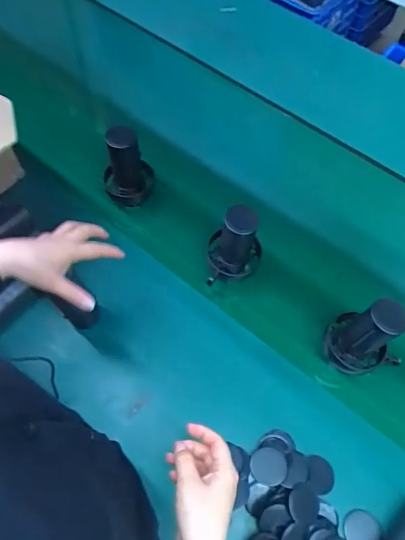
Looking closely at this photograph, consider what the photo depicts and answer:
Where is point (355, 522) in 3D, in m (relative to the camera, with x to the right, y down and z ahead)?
(0.220, 0.363, 0.598)

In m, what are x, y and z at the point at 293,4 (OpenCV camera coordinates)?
(0.328, -0.960, 1.506)

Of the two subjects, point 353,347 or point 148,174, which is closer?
point 353,347

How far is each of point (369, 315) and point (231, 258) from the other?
9.59 inches

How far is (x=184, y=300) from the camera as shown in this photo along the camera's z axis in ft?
2.451

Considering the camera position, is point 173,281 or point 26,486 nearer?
point 26,486

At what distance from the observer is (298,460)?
1.970 ft

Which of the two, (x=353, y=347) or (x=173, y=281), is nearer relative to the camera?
(x=353, y=347)

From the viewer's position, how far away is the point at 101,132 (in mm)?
1501

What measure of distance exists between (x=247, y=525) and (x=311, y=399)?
20.4 cm

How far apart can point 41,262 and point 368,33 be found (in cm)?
214.9

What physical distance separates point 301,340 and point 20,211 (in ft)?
1.854

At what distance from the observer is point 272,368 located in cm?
68.7

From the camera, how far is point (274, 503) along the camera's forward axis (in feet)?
1.896

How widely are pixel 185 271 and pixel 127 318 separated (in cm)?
14.4

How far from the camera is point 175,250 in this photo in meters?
0.800

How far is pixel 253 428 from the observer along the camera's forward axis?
2.110 ft

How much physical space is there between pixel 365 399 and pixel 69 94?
1.299 meters

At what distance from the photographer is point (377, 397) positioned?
2.340 ft

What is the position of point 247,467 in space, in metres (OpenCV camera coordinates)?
(0.066, 0.289, 0.609)

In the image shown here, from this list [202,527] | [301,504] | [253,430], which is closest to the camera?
[202,527]

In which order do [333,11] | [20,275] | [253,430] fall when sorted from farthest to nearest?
[333,11] > [253,430] > [20,275]

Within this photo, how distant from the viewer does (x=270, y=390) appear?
672 mm
